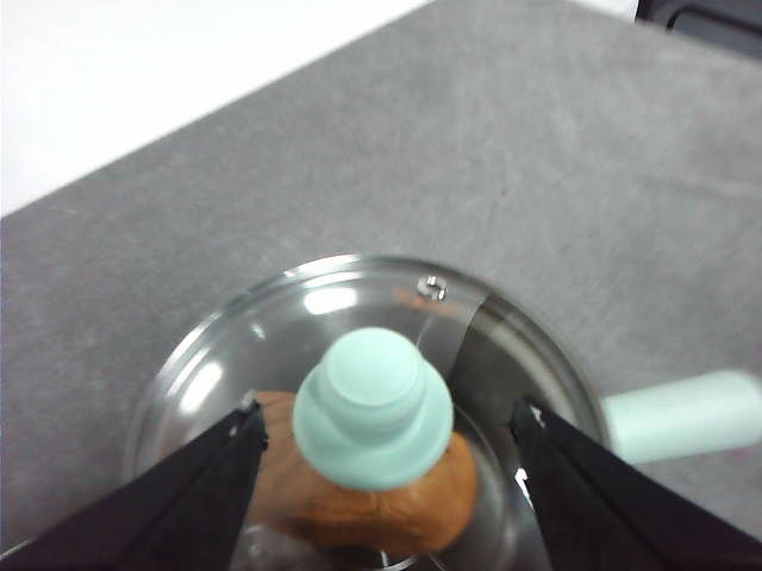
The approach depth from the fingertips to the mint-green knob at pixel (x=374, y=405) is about 22 millimeters.
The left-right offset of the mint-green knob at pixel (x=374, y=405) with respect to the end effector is 5 millimeters left.
